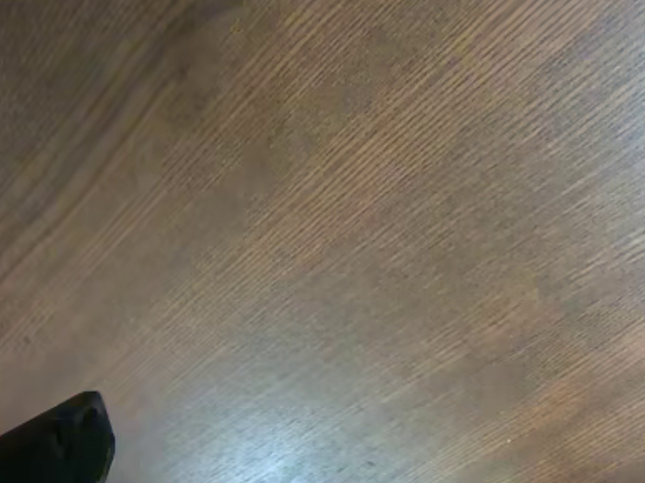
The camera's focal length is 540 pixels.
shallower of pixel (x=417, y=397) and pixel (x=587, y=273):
Pixel (x=587, y=273)
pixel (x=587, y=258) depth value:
225 millimeters
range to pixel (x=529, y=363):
254 millimeters
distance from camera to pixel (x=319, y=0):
208 millimeters
